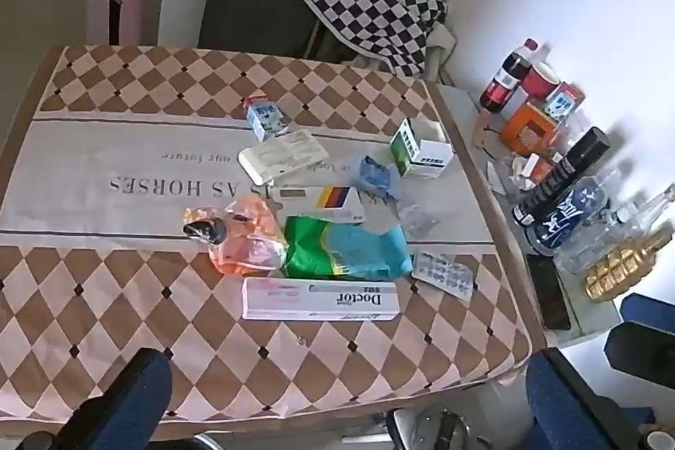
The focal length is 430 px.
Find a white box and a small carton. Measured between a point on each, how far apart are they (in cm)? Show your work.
White box: at (268, 298), depth ~ 54.3 cm
Small carton: at (420, 146), depth ~ 74.1 cm
Difference across the image ~ 33.0 cm
Depth difference = 74.1 - 54.3 = 19.8 cm
Straight-line distance = sqrt(difference across the image**2 + depth difference**2) = sqrt(33.0**2 + 19.8**2) = 38.5 cm
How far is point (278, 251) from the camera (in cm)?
57.5
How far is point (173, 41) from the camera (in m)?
1.46
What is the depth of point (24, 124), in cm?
55.5
